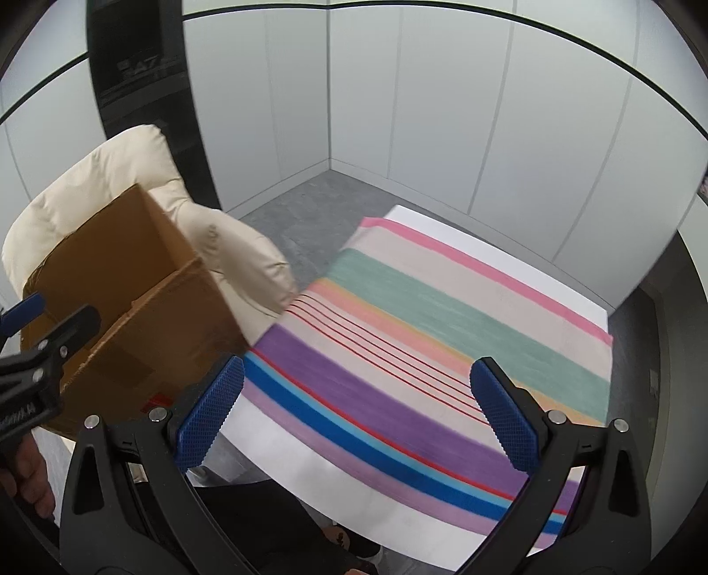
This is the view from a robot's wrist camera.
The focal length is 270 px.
Compute the depth of the surface at (562, 432) in camera coordinates. Answer in centimeters. Leave out the unit.

5.2

Compute the depth of the bench at (283, 447) in camera coordinates. Answer in centimeters. Leave out the unit.

26.9

Compute the depth of the surface at (293, 438) in camera coordinates. Answer in centimeters. Leave out the unit.

27.7

Compute the depth of the surface at (271, 194) in camera coordinates. Answer in centimeters. Leave out the unit.

135.9

Compute the depth of the surface at (445, 315) in camera coordinates. Answer in centimeters. Leave out the unit.

39.5

Compute the depth of the surface at (499, 94) in camera coordinates. Answer in centimeters. Leave out the unit.

74.0

How far do you reckon the surface at (289, 202) is from the bench at (283, 447), in centimeters? Leave out the unit.

127.2

